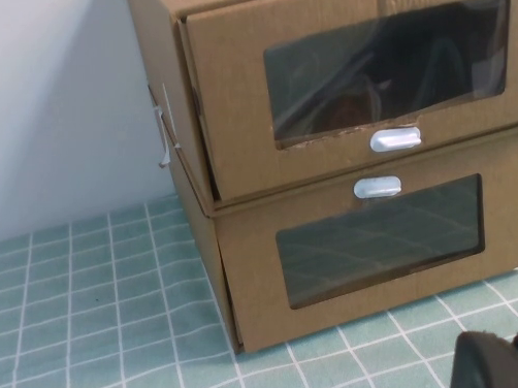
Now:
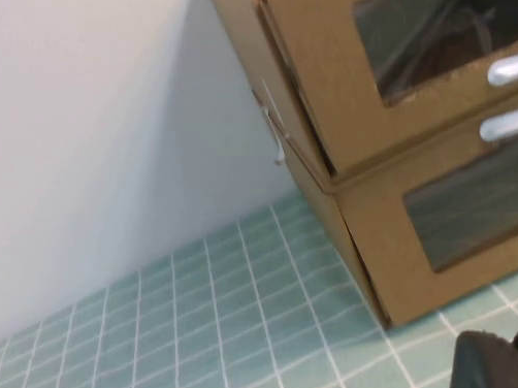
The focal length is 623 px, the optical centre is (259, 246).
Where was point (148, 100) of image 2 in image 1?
[36, 72]
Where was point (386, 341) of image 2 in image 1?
[235, 365]
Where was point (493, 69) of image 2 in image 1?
[376, 137]
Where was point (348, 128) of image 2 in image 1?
[239, 161]
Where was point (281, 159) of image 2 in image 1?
[165, 163]
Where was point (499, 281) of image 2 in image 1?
[345, 325]
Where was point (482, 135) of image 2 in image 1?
[355, 192]
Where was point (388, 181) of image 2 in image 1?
[266, 217]
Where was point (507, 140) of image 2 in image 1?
[376, 201]
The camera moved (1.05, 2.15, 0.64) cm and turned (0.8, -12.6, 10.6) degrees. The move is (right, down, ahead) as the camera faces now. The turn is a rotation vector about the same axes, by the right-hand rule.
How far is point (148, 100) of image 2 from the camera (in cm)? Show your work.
In image 1: (36, 72)
Lens distortion: small
Corrected for the turn = (36, 72) rotated by (-0.8, 12.6, -10.6) degrees = (156, 120)
Parallax in y = 120 - 100 = 20 px
Pixels from centre = 120 - 246 = -126 px
Depth = (focal length * move down - pixels from centre * move ahead) / parallax = (623 * 2.15 - (-126) * 0.64) / 20 = (1339.45 - (-80.64)) / 20 = 1420.09 / 20 = 71.0 cm
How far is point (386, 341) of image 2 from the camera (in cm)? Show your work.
In image 1: (235, 365)
Lens distortion: small
Corrected for the turn = (235, 365) rotated by (-0.8, 12.6, -10.6) degrees = (397, 366)
Parallax in y = 366 - 341 = 25 px
Pixels from centre = 366 - 246 = 120 px
Depth = (focal length * move down - pixels from centre * move ahead) / parallax = (623 * 2.15 - 120 * 0.64) / 25 = (1339.45 - 76.8) / 25 = 1262.65 / 25 = 50.5 cm
